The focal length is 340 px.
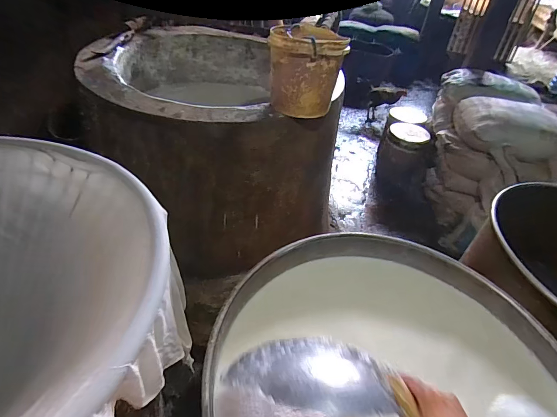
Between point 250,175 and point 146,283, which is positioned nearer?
point 146,283

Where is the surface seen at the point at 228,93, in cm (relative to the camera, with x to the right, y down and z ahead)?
(-34.2, -78.7, 234.7)

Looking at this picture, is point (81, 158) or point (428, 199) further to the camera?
point (428, 199)

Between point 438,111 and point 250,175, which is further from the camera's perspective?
point 438,111

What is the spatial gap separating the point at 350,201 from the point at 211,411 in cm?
204.3

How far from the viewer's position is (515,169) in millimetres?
2085

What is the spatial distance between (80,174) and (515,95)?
2675 mm

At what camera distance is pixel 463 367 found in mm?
762

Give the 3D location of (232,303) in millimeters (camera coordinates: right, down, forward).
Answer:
(-98, 205, 736)

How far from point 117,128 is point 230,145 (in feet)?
1.431

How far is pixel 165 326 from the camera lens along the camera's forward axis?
1.979 ft

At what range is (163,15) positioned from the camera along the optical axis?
2.005m

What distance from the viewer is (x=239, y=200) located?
1.408 metres

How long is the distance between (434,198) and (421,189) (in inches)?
7.48

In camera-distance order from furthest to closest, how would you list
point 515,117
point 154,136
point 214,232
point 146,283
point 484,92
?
point 484,92
point 515,117
point 214,232
point 154,136
point 146,283

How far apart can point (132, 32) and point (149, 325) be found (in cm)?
183.7

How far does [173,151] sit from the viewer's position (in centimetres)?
127.7

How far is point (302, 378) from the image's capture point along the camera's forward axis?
16.99 inches

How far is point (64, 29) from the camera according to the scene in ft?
6.680

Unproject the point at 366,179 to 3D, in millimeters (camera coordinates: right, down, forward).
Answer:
(683, -226, 2674)

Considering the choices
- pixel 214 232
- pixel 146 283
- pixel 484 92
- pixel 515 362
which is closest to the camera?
pixel 146 283

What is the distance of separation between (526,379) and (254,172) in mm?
1023

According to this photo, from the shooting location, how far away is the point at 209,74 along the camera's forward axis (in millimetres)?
2218
